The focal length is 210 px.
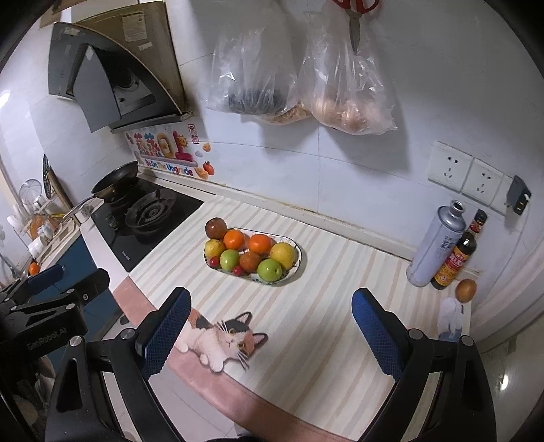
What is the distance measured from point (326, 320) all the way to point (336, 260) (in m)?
0.17

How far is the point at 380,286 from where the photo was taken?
0.47m

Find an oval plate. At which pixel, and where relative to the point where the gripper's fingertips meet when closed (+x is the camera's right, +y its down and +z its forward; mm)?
(299, 253), offset (75, 22, 414)

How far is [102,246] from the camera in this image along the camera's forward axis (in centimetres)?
70.3

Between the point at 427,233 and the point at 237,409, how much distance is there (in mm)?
558

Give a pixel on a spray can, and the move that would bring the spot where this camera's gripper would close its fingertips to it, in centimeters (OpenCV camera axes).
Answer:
(435, 252), offset (36.2, 0.9, 22.7)

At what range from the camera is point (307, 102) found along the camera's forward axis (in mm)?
327

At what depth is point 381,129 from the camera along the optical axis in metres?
0.28

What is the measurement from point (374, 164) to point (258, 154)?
32.9 cm

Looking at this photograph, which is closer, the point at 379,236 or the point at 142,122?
the point at 379,236

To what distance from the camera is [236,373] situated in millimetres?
367

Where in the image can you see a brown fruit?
[466, 289]

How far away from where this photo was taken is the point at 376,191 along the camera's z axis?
457 millimetres

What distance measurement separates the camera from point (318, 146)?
0.47m

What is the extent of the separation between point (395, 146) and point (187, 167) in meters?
0.80

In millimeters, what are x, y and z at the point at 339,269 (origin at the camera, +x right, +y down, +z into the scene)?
(181, 99, 524)

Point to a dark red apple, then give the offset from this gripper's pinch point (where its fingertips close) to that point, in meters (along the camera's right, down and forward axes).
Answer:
(216, 228), offset (-0.154, -0.045, 0.450)

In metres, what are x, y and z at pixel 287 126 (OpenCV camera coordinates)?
(0.041, -0.257, 0.474)

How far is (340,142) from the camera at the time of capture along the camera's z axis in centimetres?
42.8

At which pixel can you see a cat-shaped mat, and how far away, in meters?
(221, 340), 0.425 meters

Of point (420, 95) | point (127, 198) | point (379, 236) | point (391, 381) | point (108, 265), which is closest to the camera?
point (420, 95)

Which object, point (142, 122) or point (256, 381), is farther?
point (142, 122)
